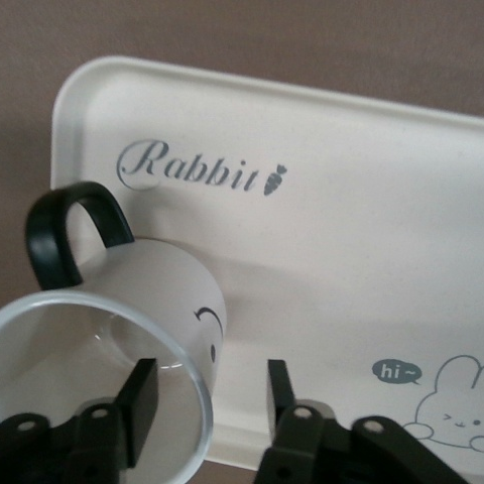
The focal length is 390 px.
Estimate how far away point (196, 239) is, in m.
0.21
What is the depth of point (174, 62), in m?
0.19
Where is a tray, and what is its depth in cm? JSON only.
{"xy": [374, 236], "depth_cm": 20.0}
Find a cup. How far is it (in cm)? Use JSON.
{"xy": [57, 350], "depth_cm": 18.9}
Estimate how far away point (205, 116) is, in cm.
19.0
